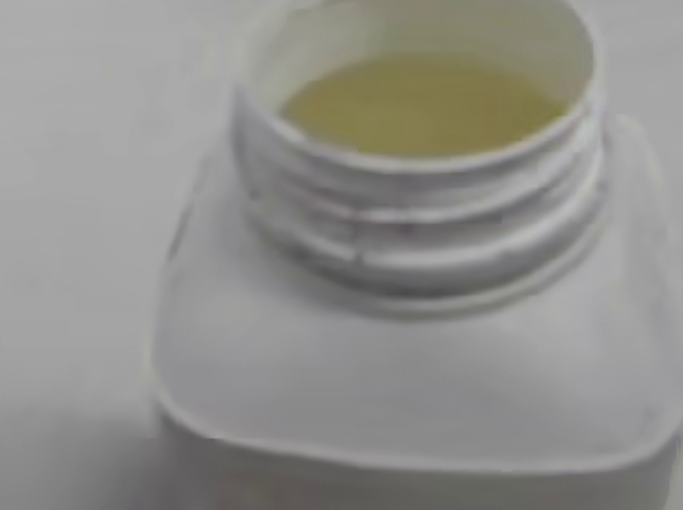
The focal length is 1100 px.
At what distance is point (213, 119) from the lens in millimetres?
234

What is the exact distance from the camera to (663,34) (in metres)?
0.259

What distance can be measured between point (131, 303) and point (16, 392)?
2.5cm

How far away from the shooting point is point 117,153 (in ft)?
0.749

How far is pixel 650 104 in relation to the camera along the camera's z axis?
9.48 inches

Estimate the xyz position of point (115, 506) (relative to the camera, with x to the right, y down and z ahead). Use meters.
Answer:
(-0.035, 0.038, 0.175)

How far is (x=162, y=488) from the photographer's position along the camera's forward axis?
0.583 ft

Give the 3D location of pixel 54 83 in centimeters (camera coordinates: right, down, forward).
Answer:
(-6.3, -3.8, 24.2)

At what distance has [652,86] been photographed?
24.5 centimetres

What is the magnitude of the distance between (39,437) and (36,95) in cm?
8.8

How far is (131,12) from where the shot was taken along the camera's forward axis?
0.259 metres

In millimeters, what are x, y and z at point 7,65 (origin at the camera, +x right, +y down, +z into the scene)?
(-75, -43, 246)

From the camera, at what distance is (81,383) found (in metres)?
0.190

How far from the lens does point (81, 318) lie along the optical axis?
19.9 cm
